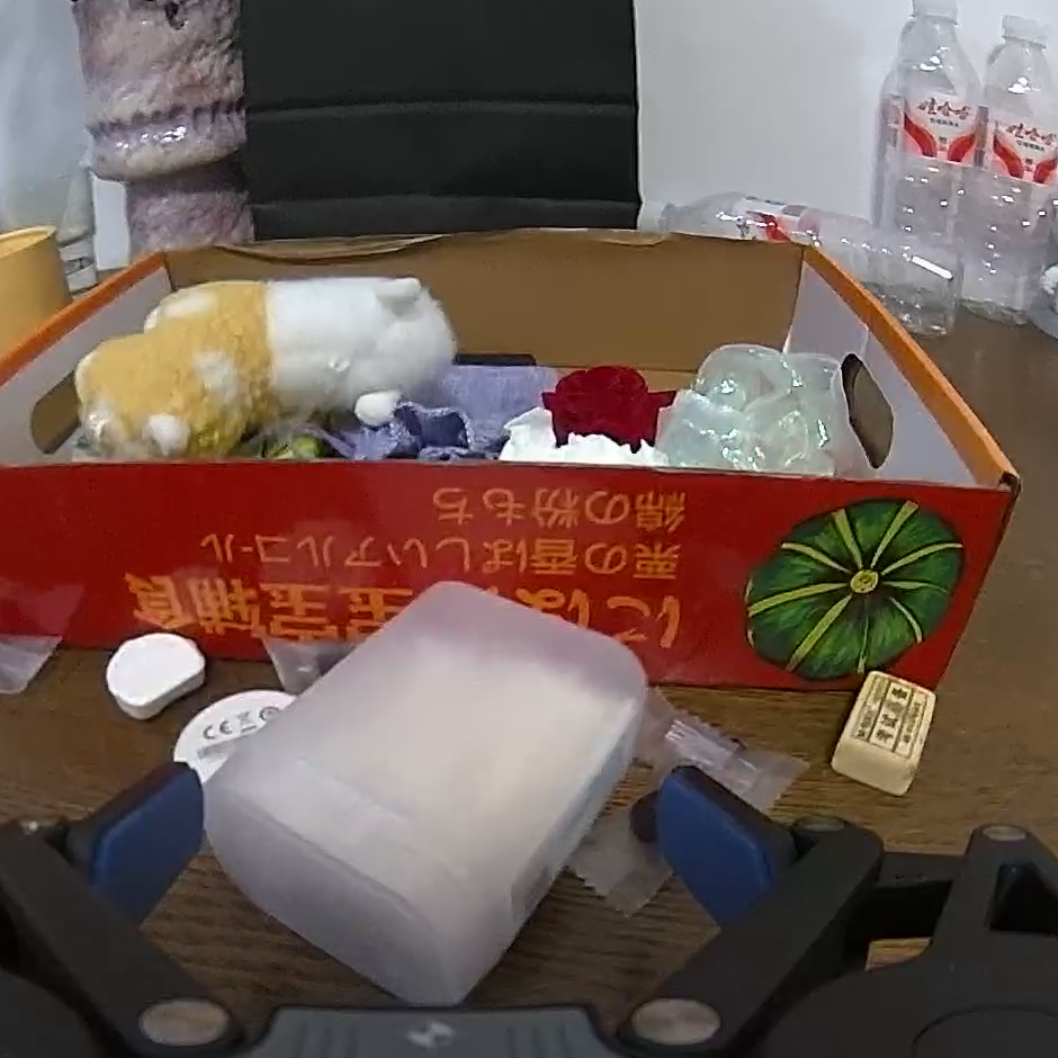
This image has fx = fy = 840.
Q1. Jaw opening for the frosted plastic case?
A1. roughly 6.5 cm

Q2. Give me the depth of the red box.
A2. roughly 20.8 cm

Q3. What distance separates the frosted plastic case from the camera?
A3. roughly 15.4 cm

